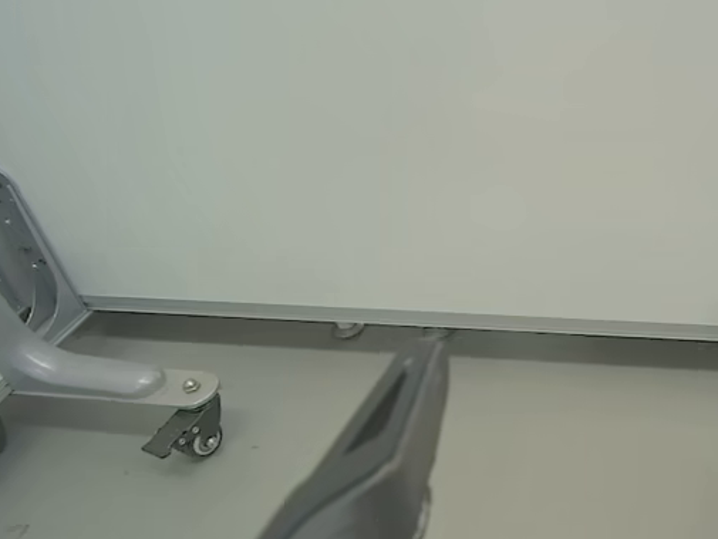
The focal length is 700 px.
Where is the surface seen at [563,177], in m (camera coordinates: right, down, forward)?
(0.175, -0.082, 0.590)

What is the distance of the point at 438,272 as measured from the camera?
69.9 cm

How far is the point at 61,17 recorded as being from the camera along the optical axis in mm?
679

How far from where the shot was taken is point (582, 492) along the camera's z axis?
596 millimetres

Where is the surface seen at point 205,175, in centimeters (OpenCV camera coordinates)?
(-13.8, -8.8, 72.8)

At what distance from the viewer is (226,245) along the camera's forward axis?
0.77 metres

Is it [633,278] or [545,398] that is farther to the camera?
[545,398]

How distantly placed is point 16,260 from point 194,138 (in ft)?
0.91

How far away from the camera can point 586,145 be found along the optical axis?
22.25 inches

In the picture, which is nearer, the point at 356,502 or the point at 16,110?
the point at 356,502

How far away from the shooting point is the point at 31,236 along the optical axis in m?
0.84

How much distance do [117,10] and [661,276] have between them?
519mm

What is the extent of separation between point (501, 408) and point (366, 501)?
64.6cm

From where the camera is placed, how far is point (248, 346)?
0.89m

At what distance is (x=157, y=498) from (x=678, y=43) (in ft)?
2.03

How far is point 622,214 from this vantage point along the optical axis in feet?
1.93

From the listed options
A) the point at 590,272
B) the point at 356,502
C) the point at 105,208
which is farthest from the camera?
the point at 105,208

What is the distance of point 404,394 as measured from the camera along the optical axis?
0.320 feet

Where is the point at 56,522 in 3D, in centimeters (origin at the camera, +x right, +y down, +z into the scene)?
(-27.3, 23.7, 73.1)

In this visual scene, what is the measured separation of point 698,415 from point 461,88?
386 mm

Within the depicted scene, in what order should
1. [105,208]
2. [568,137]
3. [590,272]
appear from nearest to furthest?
[568,137], [590,272], [105,208]

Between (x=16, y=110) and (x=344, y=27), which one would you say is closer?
(x=344, y=27)

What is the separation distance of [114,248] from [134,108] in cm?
17.8
